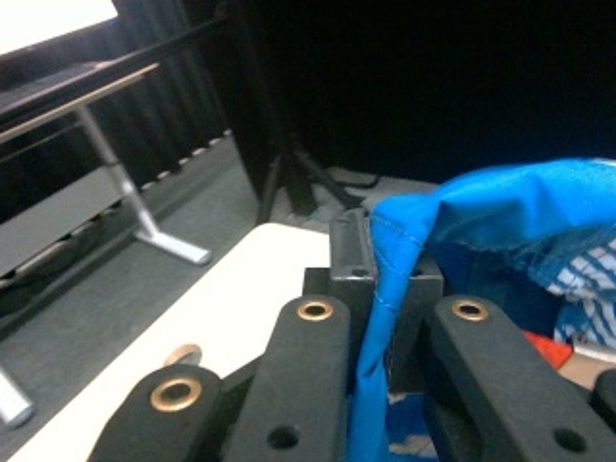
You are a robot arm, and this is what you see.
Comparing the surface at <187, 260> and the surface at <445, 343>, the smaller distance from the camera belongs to the surface at <445, 343>.
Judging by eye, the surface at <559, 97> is 43 inches from the camera.
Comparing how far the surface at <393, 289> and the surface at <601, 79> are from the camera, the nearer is the surface at <393, 289>.
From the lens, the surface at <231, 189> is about 85 inches away.
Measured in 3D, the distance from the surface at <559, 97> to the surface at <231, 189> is 59 inches.
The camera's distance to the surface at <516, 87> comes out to 45 inches.
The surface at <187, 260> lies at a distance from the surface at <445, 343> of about 68 inches.
